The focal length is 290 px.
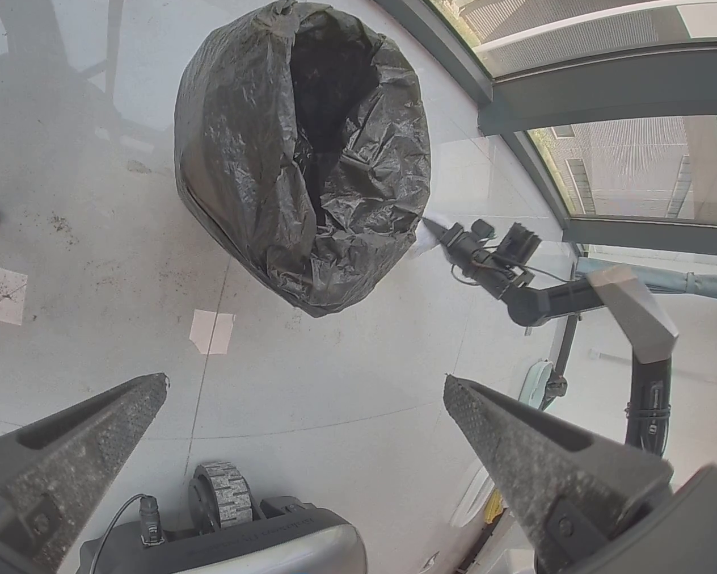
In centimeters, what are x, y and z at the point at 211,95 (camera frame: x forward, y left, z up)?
(13.6, 8.4, 11.3)

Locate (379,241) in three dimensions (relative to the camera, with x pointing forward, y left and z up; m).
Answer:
(0.220, -0.016, 0.033)

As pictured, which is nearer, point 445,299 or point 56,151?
point 56,151

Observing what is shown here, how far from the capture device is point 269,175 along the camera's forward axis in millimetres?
154

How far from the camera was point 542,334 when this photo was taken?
188.4 centimetres

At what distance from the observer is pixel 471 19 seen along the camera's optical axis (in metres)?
0.567

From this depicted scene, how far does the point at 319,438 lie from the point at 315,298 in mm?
528

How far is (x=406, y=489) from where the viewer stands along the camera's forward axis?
0.993 metres

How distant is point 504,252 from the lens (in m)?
0.480

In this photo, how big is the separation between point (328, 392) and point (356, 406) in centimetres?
11.0

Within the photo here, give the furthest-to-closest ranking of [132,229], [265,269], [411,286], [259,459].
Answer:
1. [411,286]
2. [259,459]
3. [132,229]
4. [265,269]

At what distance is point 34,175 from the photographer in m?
0.198

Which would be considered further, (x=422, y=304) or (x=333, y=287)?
(x=422, y=304)

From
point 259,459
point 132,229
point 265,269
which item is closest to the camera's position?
point 265,269

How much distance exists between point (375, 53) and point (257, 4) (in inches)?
12.48

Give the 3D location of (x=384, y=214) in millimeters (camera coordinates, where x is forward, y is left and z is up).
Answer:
(264, -24, 64)

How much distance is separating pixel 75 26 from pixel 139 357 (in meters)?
0.469

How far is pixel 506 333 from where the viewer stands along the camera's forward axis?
1309 mm

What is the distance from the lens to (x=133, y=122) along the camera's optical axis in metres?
0.265

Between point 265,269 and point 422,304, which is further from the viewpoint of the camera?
point 422,304

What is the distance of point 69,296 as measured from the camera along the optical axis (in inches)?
10.24

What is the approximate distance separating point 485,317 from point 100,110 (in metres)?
1.204

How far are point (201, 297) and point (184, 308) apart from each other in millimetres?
29
